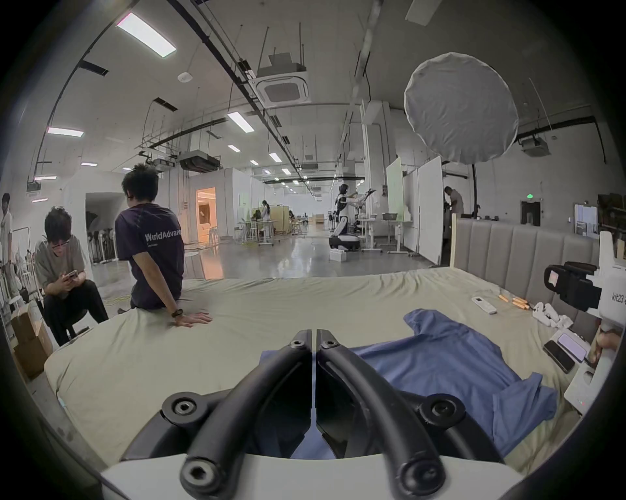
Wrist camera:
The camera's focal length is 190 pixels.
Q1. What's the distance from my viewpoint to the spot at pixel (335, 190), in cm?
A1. 692.3

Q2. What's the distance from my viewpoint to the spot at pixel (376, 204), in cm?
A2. 558.3

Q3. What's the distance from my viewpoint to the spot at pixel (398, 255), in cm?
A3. 363.5

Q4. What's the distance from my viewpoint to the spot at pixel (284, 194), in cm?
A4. 724.1

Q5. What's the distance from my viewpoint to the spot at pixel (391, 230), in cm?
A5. 514.7

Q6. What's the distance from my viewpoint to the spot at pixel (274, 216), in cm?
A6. 696.4

